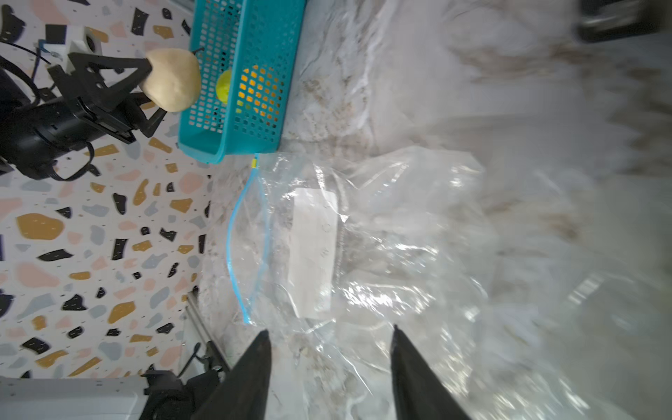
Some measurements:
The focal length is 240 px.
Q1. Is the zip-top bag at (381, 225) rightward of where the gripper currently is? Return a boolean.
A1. true

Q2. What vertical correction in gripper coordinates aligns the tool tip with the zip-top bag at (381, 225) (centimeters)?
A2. down 4.3 cm

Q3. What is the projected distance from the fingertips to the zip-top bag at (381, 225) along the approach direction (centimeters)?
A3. 16.1 cm

